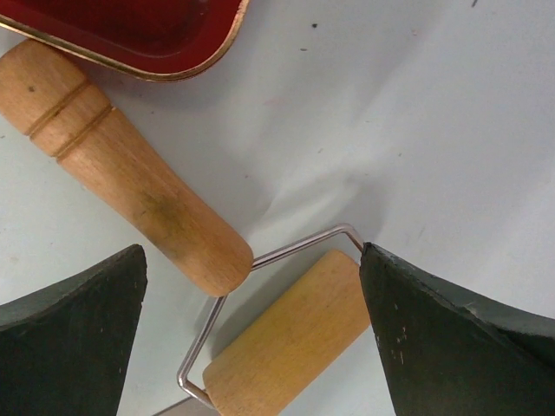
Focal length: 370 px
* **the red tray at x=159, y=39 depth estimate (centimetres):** 14.2
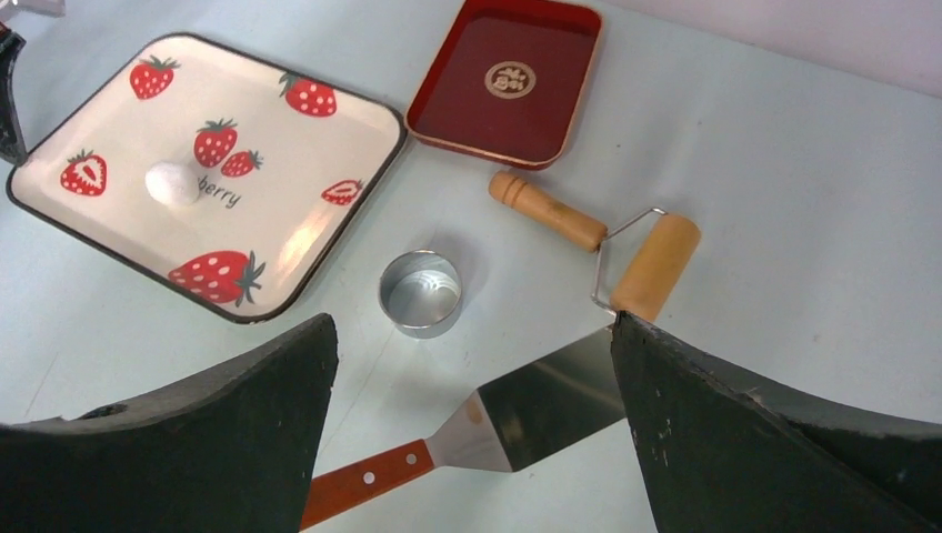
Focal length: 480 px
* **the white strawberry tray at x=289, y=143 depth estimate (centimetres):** 50.6
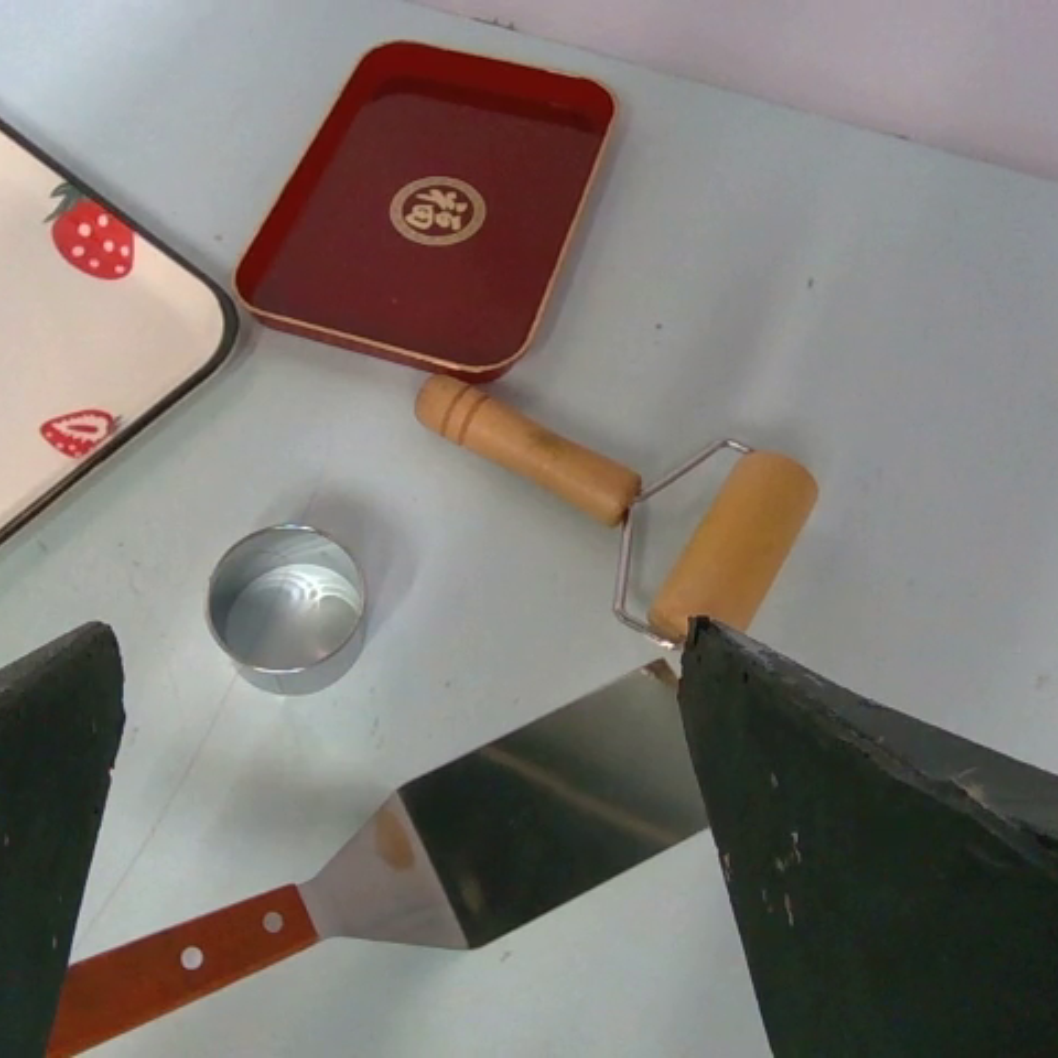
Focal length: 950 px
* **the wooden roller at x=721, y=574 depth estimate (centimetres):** 40.5
